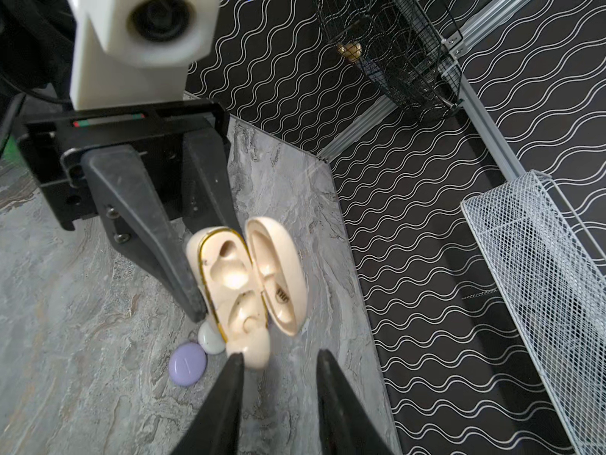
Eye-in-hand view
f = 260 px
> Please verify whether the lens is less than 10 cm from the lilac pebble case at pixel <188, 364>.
Nope
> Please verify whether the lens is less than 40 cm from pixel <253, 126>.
Nope
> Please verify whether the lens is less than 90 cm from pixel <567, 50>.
Yep
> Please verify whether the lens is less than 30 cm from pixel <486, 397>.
Nope
